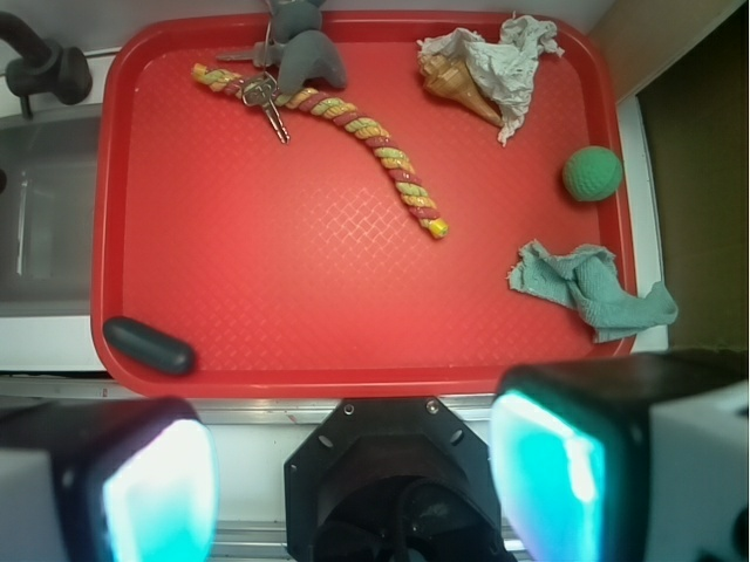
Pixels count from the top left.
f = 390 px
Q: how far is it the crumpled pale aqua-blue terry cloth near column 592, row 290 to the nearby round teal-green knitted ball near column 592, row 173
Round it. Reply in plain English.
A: Straight-line distance, the crumpled pale aqua-blue terry cloth to the nearby round teal-green knitted ball: 3 inches.
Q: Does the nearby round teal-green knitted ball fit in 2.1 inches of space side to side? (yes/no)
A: Yes.
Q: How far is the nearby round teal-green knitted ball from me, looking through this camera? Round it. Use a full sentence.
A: The picture puts the nearby round teal-green knitted ball at a depth of 11 inches.
